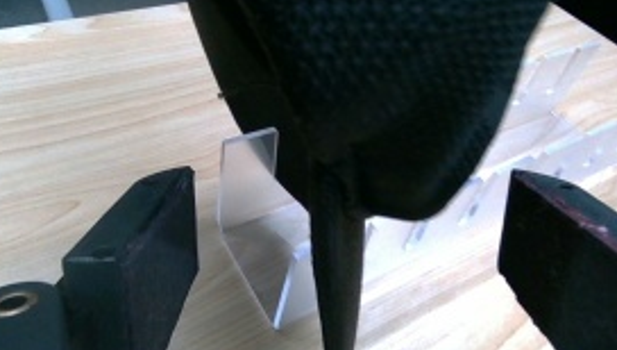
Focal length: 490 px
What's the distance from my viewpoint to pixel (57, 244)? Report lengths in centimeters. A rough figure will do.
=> 30 cm.
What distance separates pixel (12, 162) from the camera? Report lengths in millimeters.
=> 325 mm.
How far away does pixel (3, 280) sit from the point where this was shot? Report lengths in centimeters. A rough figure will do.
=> 26 cm.
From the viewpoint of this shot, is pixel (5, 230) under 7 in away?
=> No.
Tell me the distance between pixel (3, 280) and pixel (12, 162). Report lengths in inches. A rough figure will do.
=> 4 in.
